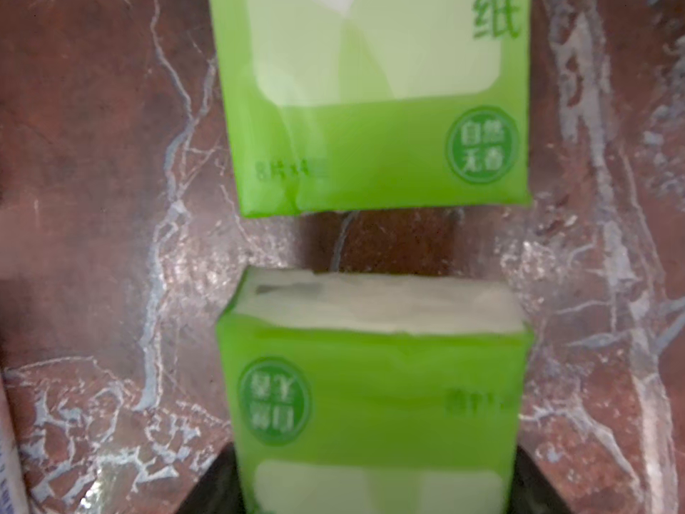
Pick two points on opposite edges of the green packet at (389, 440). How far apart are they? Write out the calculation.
True size ≈ 4.4 cm
Edge pixels: (234, 440), (516, 440)
Size in the image = 516 − 234 = 282 px
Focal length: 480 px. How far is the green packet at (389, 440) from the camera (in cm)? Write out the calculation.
Depth = focal length × true size ÷ size in the image = 480 × 4.4 ÷ 282 = 7.5 cm
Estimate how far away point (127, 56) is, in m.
0.108
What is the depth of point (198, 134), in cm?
11.2
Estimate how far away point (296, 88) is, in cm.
8.0
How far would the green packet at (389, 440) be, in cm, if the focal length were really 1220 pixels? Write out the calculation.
Depth = focal length × true size ÷ size in the image = 1220 × 4.4 ÷ 282 = 19.0 cm
